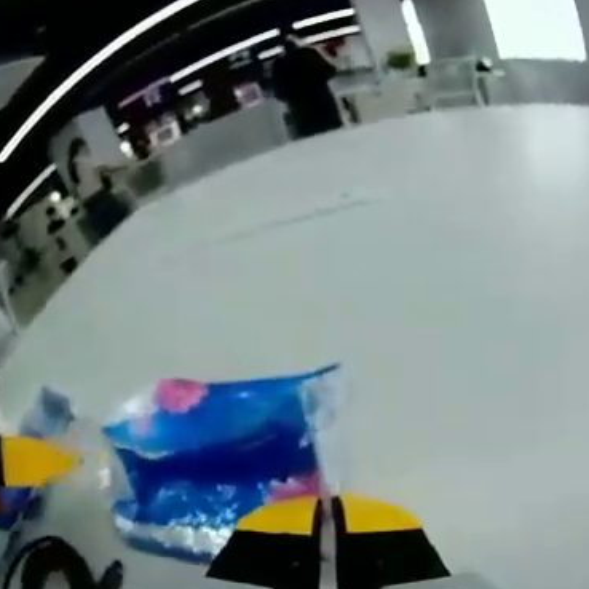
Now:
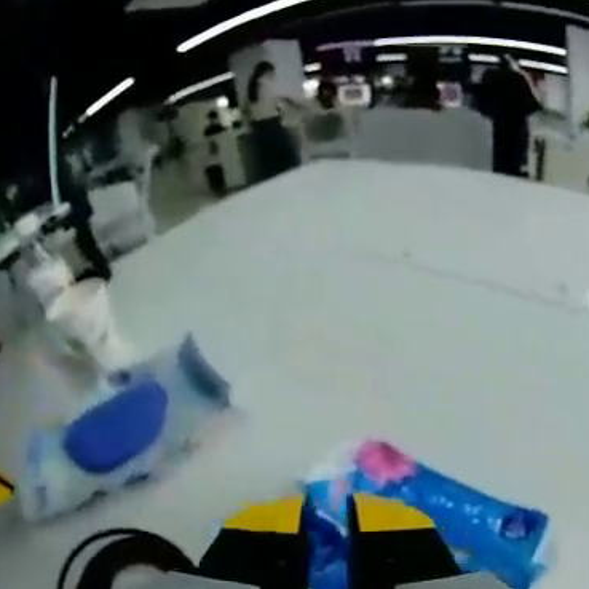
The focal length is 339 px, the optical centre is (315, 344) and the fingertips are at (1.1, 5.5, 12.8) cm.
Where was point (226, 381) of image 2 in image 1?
[67, 397]
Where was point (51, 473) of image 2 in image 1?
out of view
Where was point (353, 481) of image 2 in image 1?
[158, 419]
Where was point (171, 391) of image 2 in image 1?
[42, 431]
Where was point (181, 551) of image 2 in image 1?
[75, 550]
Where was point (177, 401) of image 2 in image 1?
[47, 434]
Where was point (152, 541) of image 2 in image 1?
[57, 546]
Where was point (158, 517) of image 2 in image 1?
[56, 526]
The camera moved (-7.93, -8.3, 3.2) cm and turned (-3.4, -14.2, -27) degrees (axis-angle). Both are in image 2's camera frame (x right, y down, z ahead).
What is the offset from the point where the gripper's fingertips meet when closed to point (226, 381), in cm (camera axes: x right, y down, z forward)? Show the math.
Same point in image 1: (67, 397)
Lens distortion: too large to triangulate
Depth ≈ 23.3 cm
Right of the camera ≈ -6.3 cm
Down from the camera ≈ 2.6 cm
From the fingertips = (right, down, depth) − fingertips = (-6.3, 2.6, 23.3) − (1.1, 5.5, 12.8) = (-7.4, -2.9, 10.5) cm
Would the fingertips close on that exact spot? no
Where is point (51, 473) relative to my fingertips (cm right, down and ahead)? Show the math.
Same point in image 1: out of view, so can't triangulate
Depth ≈ 20.0 cm
Right of the camera ≈ -21.7 cm
Down from the camera ≈ 10.6 cm
From the fingertips = (right, down, depth) − fingertips = (-21.7, 10.6, 20.0) − (1.1, 5.5, 12.8) = (-22.8, 5.1, 7.2) cm
Would the fingertips close on that exact spot? no
